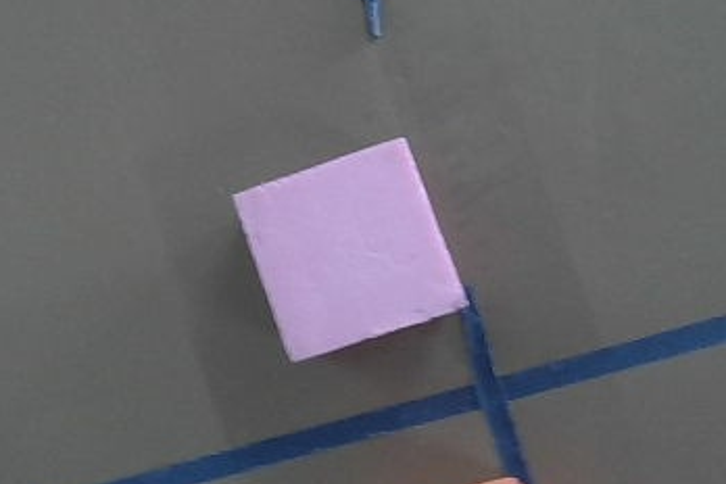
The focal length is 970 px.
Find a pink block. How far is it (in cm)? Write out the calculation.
Pixel: (355, 265)
Opposite edges: (263, 281), (435, 221)
Size in the image = sqrt((435 - 263)**2 + (281 - 221)**2) = 182 px
Actual size ~ 6.1 cm
Depth = focal length * actual size / size in the image = 970 * 6.1 / 182 = 32.5 cm
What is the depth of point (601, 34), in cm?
38.4
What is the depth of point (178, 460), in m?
0.38
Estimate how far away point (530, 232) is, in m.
0.38
